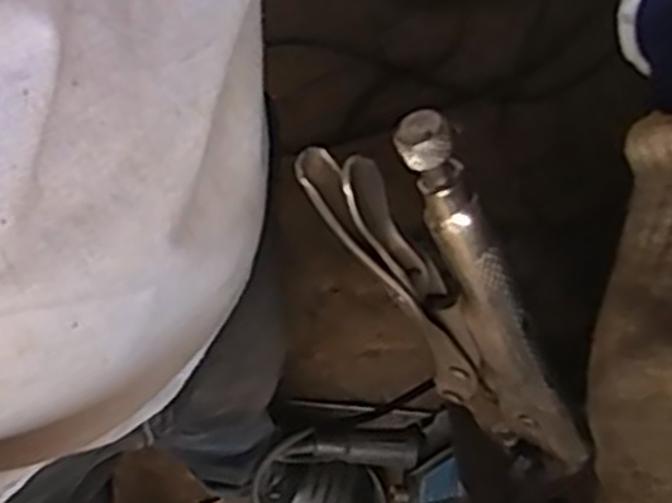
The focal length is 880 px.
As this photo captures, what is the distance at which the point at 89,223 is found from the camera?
25.7cm

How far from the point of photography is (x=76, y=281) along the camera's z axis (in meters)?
0.26

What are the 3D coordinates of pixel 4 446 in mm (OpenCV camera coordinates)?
(-115, 68, 311)

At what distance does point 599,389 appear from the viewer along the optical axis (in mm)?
207

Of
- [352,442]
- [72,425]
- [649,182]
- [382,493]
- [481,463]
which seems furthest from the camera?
[382,493]

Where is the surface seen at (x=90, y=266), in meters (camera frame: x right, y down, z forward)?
(-0.071, 0.004, 0.258)

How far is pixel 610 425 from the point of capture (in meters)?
0.20

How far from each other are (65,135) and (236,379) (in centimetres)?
44.7

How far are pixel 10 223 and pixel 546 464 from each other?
0.20 meters

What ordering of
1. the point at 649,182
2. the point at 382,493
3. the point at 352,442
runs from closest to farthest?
the point at 649,182
the point at 352,442
the point at 382,493

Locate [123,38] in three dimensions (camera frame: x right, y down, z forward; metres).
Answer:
(-0.061, -0.061, 0.256)

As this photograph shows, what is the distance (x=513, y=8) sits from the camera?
159.0 centimetres

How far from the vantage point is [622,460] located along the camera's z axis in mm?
195

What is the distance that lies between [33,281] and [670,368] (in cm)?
16.9

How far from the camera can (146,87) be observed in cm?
26.4

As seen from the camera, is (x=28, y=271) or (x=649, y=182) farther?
(x=28, y=271)

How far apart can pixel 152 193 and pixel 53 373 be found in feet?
0.23

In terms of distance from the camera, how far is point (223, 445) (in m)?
1.01

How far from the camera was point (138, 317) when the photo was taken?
298 mm

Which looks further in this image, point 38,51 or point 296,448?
point 296,448

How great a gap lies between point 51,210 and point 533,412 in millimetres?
165

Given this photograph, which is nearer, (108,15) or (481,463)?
(108,15)
